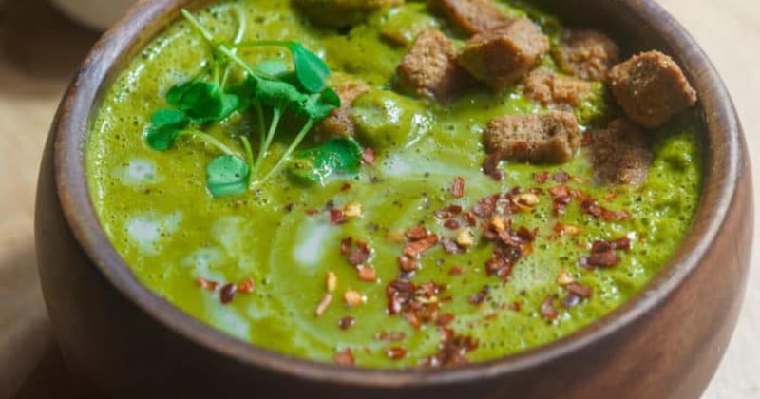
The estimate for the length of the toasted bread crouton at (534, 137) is 0.02 m.
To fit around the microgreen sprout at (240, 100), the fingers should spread 0.03 m.
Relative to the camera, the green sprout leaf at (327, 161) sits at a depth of 0.32 m.
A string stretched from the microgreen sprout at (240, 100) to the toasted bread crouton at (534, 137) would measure 0.06 m.
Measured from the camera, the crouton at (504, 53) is 0.33 m away.
